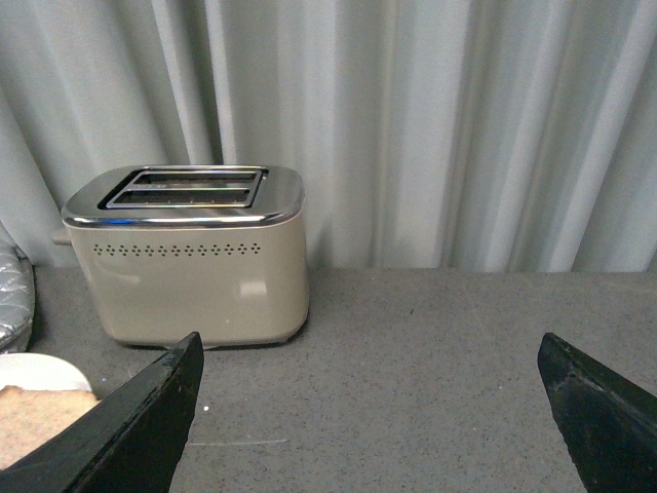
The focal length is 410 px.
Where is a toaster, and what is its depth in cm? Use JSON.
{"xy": [186, 249], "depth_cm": 40.9}
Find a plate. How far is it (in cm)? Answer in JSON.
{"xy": [28, 370], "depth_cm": 39.8}
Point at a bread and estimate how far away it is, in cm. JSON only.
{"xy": [33, 415], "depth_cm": 34.8}
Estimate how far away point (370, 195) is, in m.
0.640
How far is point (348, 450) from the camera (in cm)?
38.2
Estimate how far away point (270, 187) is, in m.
0.462
